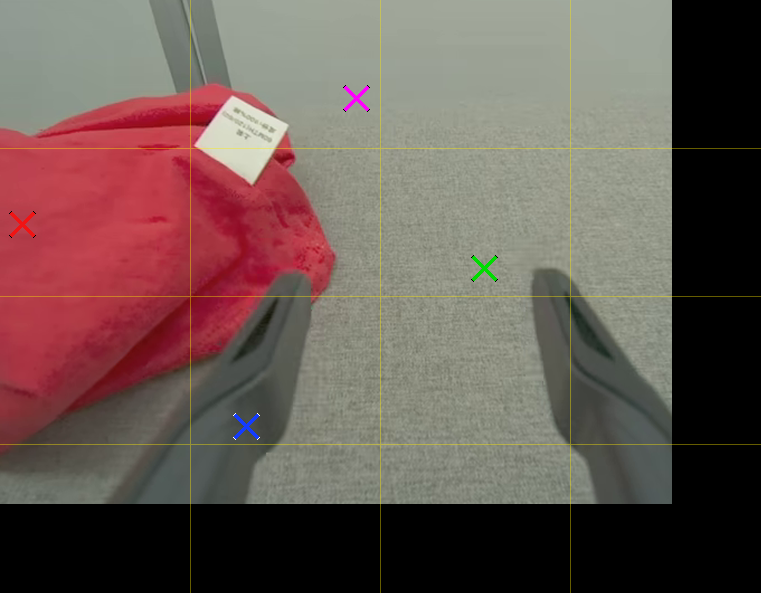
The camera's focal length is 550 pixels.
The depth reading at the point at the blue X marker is 8.0 cm.
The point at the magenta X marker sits 75.2 cm from the camera.
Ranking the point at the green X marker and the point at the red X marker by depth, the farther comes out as the point at the green X marker.
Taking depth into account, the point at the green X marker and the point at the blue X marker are 18.3 cm apart.
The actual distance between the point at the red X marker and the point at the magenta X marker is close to 61.3 cm.
